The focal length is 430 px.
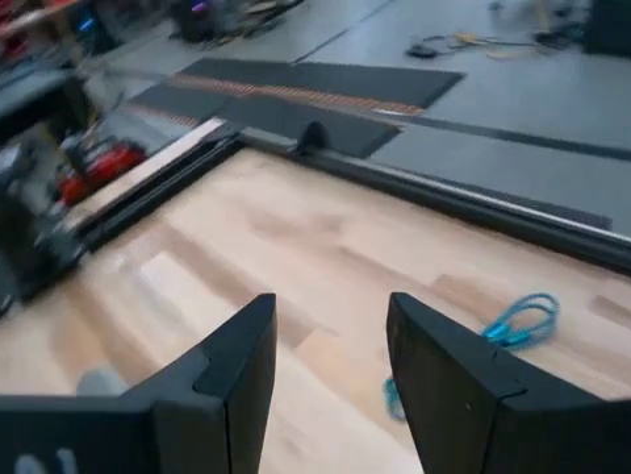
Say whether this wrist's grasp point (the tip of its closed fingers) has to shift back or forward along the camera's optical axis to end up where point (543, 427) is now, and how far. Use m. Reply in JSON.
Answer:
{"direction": "back", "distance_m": 0.060}

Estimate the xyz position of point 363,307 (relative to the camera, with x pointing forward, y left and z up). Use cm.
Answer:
(40.8, -4.5, -6.7)

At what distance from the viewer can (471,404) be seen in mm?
65

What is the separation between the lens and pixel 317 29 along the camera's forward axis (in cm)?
415.1

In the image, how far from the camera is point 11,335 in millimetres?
521

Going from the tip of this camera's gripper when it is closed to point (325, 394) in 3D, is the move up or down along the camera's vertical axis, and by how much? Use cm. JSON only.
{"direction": "down", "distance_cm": 11.2}

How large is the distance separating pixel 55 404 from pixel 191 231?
22.65 inches

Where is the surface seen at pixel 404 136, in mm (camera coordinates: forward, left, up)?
(2245, -461, 526)

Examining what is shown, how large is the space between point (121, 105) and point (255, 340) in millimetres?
4627

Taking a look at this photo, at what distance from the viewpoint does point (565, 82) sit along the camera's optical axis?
2217mm

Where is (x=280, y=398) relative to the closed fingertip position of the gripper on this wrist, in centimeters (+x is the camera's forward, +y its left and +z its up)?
(25.0, 3.5, -11.9)

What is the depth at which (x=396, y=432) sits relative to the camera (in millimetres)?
316

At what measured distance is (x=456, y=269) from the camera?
1.354 feet

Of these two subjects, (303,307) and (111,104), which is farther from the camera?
(111,104)

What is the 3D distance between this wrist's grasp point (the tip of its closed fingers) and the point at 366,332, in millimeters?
289

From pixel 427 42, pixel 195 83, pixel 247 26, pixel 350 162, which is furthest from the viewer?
pixel 247 26

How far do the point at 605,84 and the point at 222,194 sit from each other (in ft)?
7.278

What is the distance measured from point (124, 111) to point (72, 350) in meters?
4.068

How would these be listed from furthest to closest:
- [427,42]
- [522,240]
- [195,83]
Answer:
[195,83], [427,42], [522,240]

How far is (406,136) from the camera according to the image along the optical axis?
7.338 ft

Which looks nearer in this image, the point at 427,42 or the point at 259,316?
the point at 259,316

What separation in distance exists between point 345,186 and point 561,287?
281 millimetres

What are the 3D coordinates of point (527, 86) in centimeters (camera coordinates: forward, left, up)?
(229.0, -112.1, 79.7)

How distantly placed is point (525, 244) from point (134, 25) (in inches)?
234.40

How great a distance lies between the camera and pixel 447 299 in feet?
1.280

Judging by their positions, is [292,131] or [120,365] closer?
[120,365]

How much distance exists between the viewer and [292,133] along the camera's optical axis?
2.623m
